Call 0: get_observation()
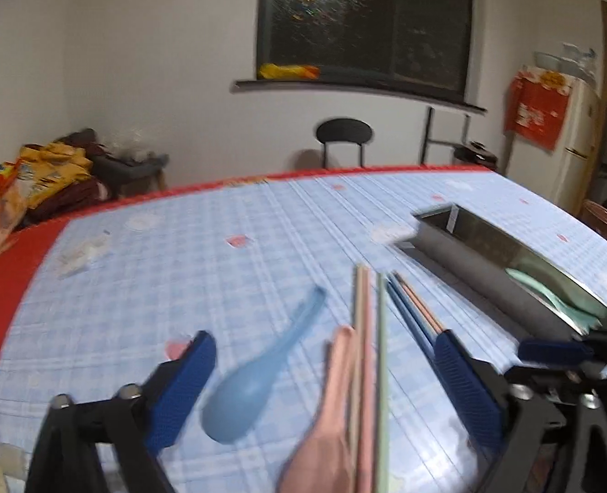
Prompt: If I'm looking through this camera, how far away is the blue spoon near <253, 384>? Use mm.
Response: 161 mm

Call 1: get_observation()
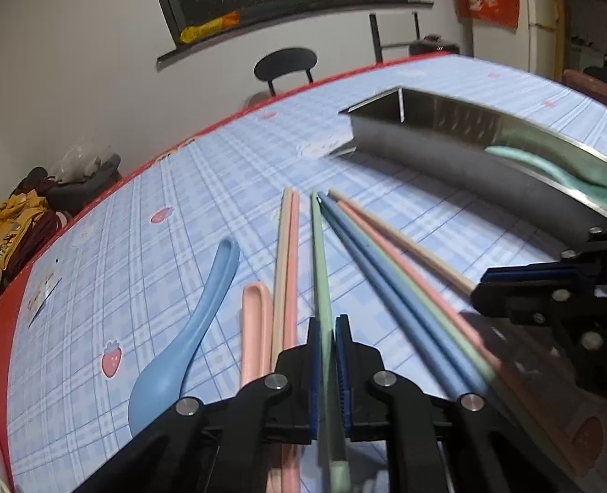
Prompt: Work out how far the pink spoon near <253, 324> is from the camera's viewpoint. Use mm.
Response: 143 mm

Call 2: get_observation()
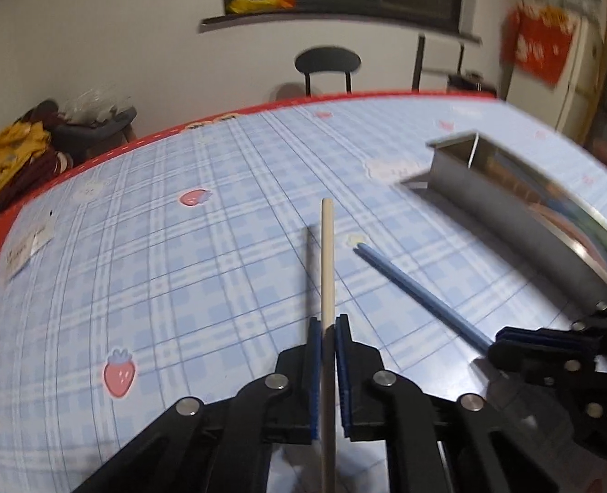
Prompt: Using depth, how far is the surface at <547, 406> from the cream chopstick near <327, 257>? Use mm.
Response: 159 mm

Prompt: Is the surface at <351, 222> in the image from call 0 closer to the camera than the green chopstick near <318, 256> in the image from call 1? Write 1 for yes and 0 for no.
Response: 0

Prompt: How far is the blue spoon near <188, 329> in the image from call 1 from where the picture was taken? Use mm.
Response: 153 mm

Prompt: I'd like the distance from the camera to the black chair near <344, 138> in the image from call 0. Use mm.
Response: 1107 mm

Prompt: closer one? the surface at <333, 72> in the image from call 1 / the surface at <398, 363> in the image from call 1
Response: the surface at <398, 363> in the image from call 1

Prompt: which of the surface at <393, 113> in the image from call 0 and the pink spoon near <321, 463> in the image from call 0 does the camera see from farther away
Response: the surface at <393, 113> in the image from call 0

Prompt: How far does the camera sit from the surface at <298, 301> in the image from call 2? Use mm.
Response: 157 mm

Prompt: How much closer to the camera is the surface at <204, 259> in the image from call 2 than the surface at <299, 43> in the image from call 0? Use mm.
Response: 900 mm

